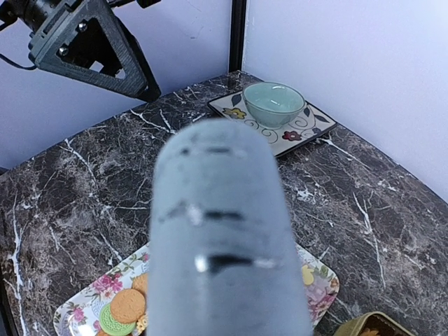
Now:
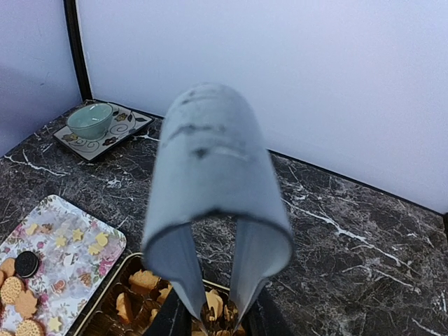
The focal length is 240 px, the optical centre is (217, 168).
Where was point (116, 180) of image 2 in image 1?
[308, 192]
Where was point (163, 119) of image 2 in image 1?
[339, 124]
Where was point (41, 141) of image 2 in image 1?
[187, 106]
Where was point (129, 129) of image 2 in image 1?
[310, 126]
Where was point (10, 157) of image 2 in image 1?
[140, 114]
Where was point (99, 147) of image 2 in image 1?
[278, 139]
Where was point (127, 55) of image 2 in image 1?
[313, 38]
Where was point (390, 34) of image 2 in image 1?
out of view
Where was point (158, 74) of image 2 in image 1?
[350, 74]
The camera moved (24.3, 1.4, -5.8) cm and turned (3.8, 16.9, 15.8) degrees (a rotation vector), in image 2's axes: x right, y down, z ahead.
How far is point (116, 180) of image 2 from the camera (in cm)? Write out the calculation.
Match in image 1: (308, 192)
Lens distortion: too large to triangulate
Depth ≈ 44.7 cm
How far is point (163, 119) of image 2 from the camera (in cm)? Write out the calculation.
Match in image 1: (339, 124)
Lens distortion: too large to triangulate
Depth ≈ 63.5 cm
